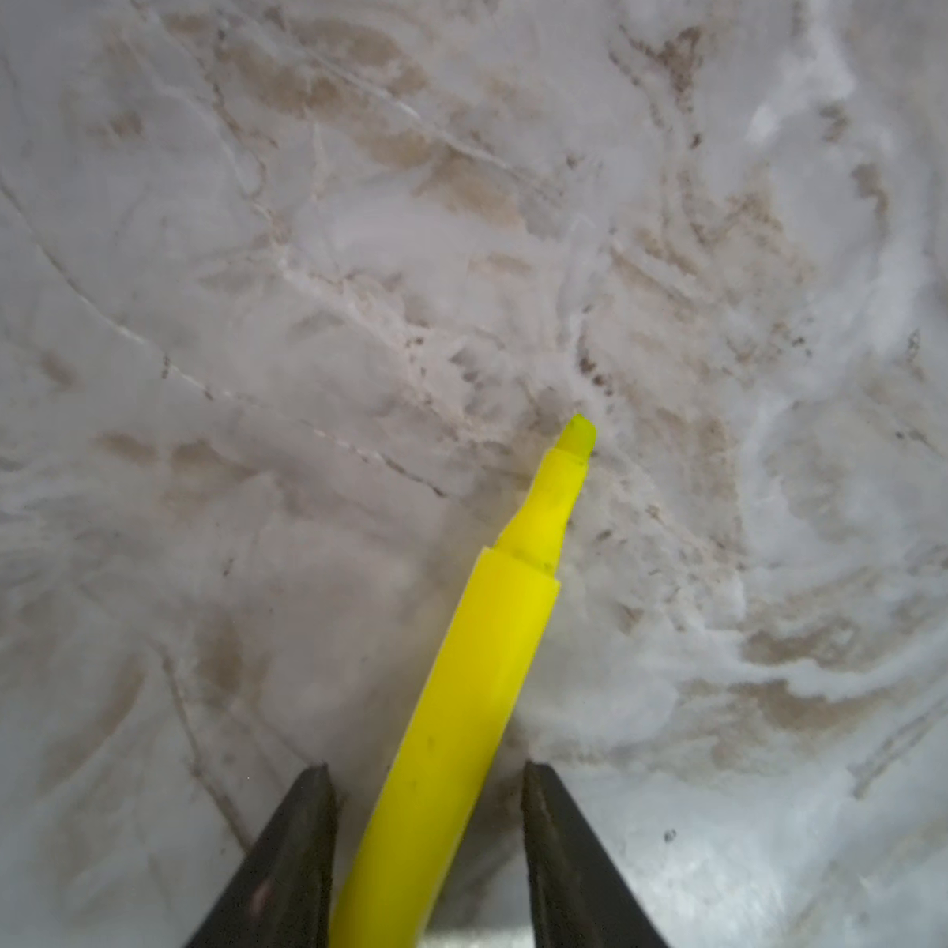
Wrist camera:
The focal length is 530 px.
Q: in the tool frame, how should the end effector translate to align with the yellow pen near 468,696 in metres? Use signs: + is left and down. -0.007, -0.022
